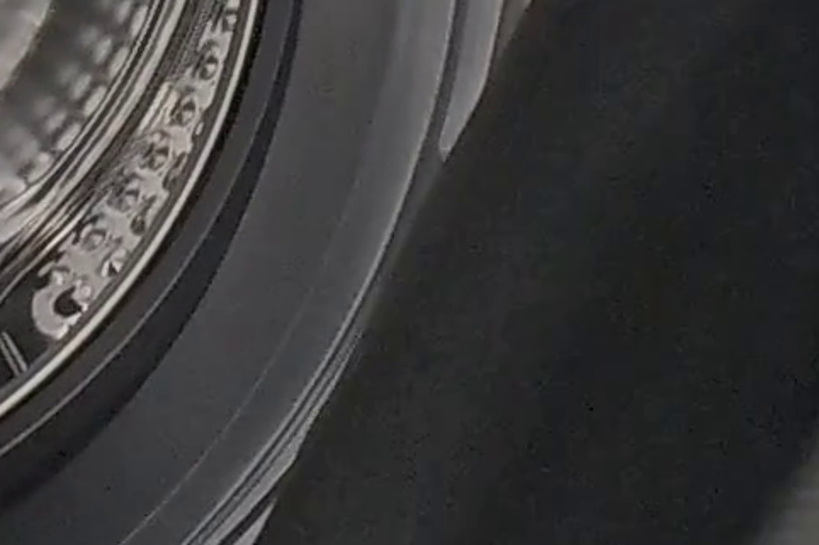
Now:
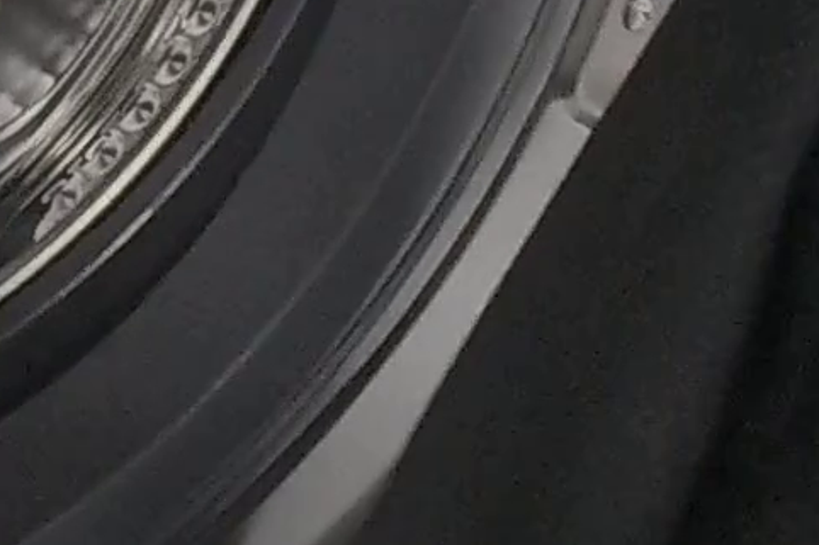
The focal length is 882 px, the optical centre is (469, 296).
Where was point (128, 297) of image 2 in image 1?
[81, 434]
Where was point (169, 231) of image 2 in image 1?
[114, 383]
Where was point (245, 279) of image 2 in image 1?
[163, 440]
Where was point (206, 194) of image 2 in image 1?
[143, 356]
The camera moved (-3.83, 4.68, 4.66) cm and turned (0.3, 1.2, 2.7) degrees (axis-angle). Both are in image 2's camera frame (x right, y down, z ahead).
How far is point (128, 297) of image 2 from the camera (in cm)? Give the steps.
Same point in image 1: (81, 434)
Lens distortion: too large to triangulate
Estimated depth ≈ 19.6 cm
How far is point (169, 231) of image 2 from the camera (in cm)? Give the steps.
Same point in image 1: (114, 383)
Lens distortion: too large to triangulate
Estimated depth ≈ 19.9 cm
